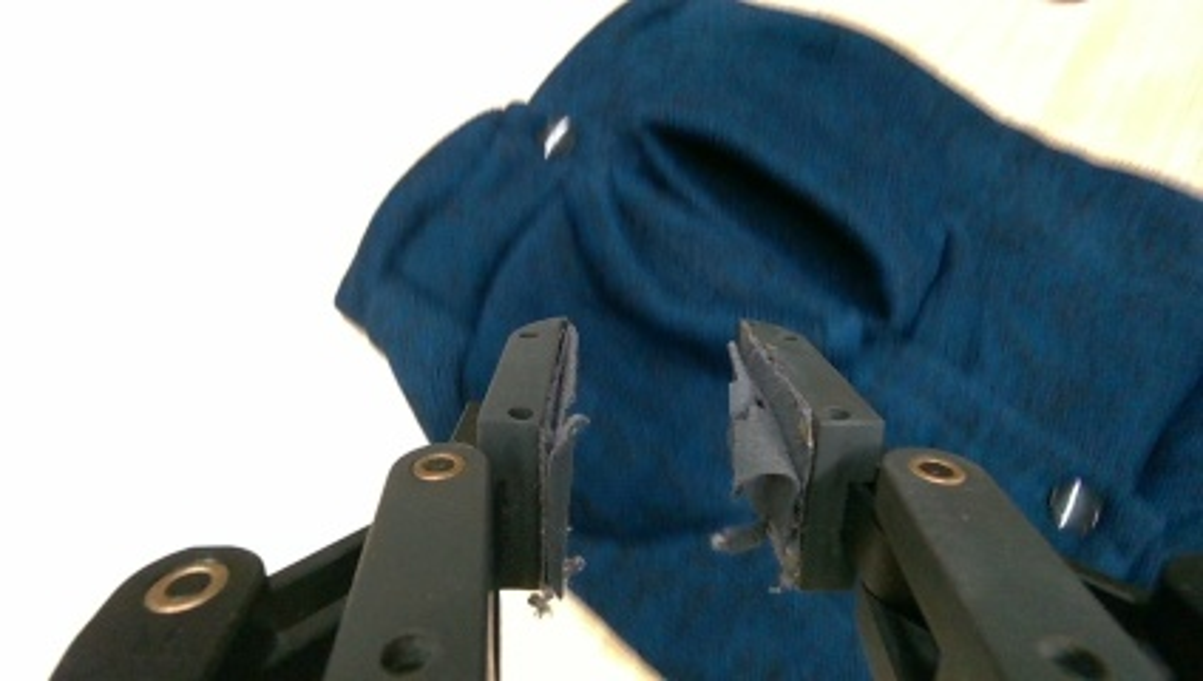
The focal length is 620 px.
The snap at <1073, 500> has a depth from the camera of 16.2 cm.
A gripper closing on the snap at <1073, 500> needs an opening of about 1.4 cm.
